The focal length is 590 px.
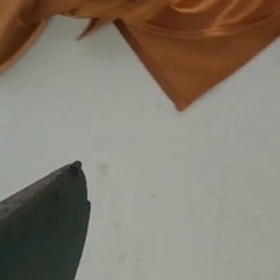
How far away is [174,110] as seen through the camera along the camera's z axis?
0.495 metres

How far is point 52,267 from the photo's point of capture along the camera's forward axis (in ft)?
0.429

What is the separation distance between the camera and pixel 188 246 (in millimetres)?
452

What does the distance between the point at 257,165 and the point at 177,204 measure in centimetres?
7.1

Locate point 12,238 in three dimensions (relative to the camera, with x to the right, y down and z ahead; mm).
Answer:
(-21, 17, 111)

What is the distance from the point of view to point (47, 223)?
0.419ft

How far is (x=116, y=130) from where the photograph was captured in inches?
20.34

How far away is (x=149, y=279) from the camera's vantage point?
1.508 feet

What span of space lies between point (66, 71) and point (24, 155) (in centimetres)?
8.4

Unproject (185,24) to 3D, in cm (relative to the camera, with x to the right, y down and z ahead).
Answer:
(4.0, -10.1, 51.4)

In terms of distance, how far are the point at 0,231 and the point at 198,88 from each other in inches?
15.52

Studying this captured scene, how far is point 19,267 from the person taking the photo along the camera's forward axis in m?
0.115

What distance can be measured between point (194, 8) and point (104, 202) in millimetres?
180

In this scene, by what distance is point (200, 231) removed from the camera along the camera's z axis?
17.78 inches

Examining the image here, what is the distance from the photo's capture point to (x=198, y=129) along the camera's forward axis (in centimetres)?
47.9

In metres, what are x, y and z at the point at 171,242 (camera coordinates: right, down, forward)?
(0.026, 0.078, 0.460)
